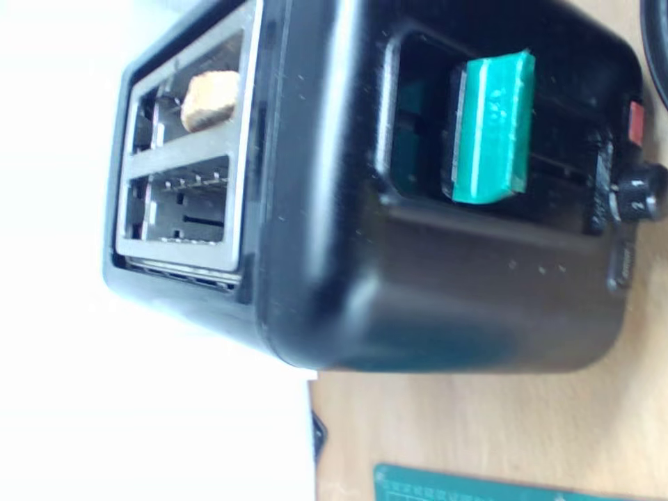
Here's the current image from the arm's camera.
- Could you check if the black knob at pixel (641, 192) is closer to the camera than 20 cm?
A) Yes
B) No
- B) No
- Work out how far the red button at pixel (636, 122) is from the black knob at pixel (641, 192).
A) 8.6 cm
B) 4.5 cm
C) 1.3 cm
D) 2.4 cm
- B) 4.5 cm
- Is the red button at pixel (636, 122) at a shallower depth than the lever at pixel (488, 128)?
A) No
B) Yes
- A) No
- Farther one, the spot at pixel (28, 305) or the toaster at pixel (423, 279)?
A) the spot at pixel (28, 305)
B) the toaster at pixel (423, 279)
- A) the spot at pixel (28, 305)
- What's the depth to the spot at pixel (67, 415)?
A) 38.8 cm
B) 22.2 cm
C) 118.9 cm
D) 67.9 cm
- A) 38.8 cm
- Camera distance of the spot at pixel (6, 246)?
A) 37.6 cm
B) 57.0 cm
- A) 37.6 cm
